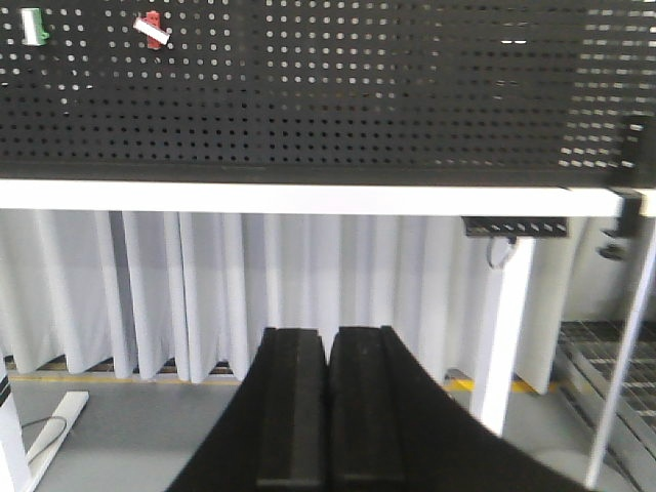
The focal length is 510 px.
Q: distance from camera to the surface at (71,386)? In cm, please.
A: The surface at (71,386) sits about 153.2 cm away.
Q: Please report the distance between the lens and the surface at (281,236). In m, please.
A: Approximately 1.383 m.
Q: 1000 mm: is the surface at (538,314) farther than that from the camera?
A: Yes
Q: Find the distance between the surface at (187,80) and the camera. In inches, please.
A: It's 23.1 in away.
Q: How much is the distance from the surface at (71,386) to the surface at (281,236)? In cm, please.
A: 80.3 cm or so.
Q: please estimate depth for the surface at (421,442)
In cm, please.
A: I'd estimate 7.3 cm.
